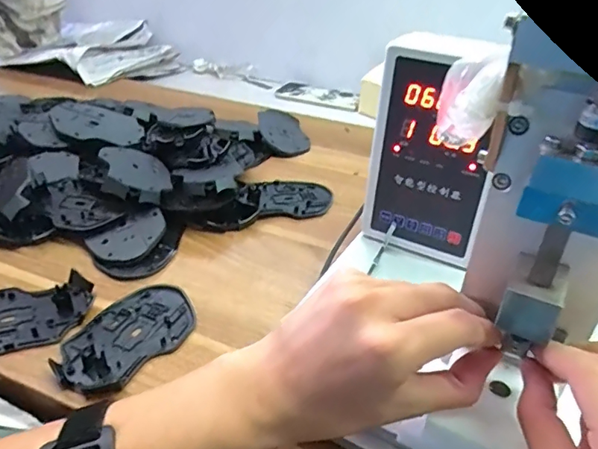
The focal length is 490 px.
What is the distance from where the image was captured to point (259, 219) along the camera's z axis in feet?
1.742

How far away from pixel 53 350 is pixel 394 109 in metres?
0.324

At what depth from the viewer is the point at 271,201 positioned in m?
0.555

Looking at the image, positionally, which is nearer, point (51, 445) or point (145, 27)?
point (51, 445)

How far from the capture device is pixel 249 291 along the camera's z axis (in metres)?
0.437

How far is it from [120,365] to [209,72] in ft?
2.795

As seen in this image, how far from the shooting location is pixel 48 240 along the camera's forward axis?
0.471 meters

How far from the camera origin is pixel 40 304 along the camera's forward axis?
0.400 metres

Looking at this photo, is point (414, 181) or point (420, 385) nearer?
point (420, 385)

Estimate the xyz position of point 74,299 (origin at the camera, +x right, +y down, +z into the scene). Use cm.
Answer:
(-18.3, 6.1, 40.3)

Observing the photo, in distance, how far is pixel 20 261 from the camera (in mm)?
455

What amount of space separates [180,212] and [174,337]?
0.159m

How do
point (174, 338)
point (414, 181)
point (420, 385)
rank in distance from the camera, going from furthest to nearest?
point (414, 181) → point (174, 338) → point (420, 385)

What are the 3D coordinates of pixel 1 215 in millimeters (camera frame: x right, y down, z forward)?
(-272, -8, 453)

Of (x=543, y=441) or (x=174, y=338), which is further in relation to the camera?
(x=174, y=338)

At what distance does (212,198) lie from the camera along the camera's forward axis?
1.675 ft

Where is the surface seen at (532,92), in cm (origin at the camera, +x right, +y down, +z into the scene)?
(10.3, -5.9, 21.9)

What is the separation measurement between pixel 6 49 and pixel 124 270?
0.753 meters

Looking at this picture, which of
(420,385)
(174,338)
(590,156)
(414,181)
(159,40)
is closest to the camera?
(590,156)

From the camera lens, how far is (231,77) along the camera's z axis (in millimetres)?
1069

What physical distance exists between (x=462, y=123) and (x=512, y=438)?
0.529 ft

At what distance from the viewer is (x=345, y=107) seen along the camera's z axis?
0.963 meters

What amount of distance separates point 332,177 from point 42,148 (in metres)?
0.343
